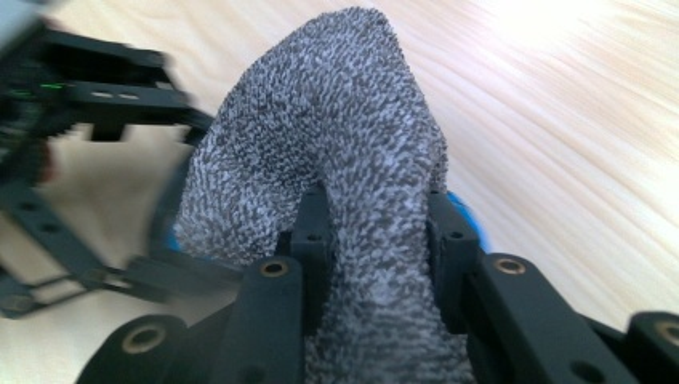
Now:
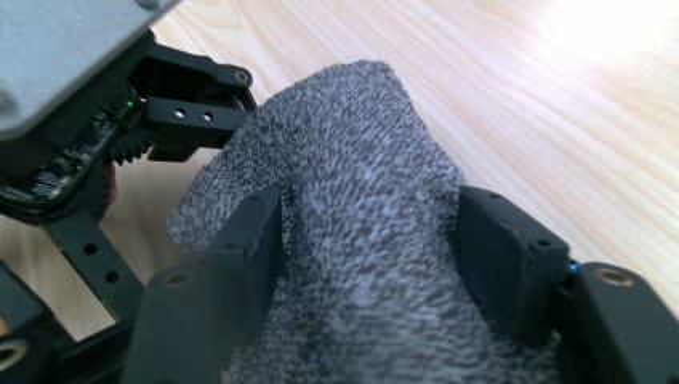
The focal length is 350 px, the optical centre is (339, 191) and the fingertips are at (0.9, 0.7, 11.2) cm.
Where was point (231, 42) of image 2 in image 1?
[166, 30]
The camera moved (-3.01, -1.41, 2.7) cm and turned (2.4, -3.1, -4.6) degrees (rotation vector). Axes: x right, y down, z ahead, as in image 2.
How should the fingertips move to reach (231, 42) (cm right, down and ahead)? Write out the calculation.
In image 1: (166, 30)
Lens distortion: small
Corrected for the turn = (166, 30) rotated by (-2.4, 3.1, 4.6) degrees = (204, 39)
Shift in x = 204 − 231 = -27 px
Pixels from centre = 204 − 339 = -135 px
Depth = (focal length × move right − pixels from centre × move ahead) / shift = (350 × (-3.01) − (-135) × 2.7) / (-27) = (-1053.5 − (-364.5)) / (-27) = -689 / (-27) = 25.5 cm
Right of the camera ≈ -7.9 cm
Down from the camera ≈ -11.0 cm
From the fingertips = (right, down, depth) − fingertips = (-7.9, -11.0, 25.5) − (0.9, 0.7, 11.2) = (-8.8, -11.7, 14.3) cm
Between the fingers? no
